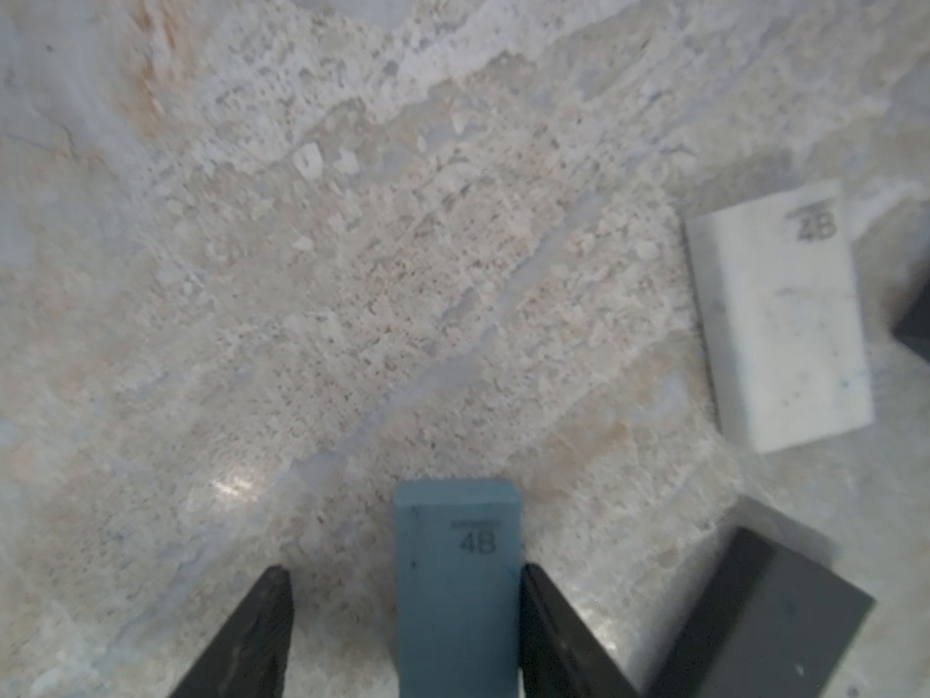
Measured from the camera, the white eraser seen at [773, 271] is 8.2 cm away.
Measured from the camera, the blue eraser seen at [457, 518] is 8.6 cm away.
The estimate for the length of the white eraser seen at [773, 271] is 4.4 cm.
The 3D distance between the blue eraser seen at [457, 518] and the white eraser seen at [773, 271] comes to 7.2 cm.
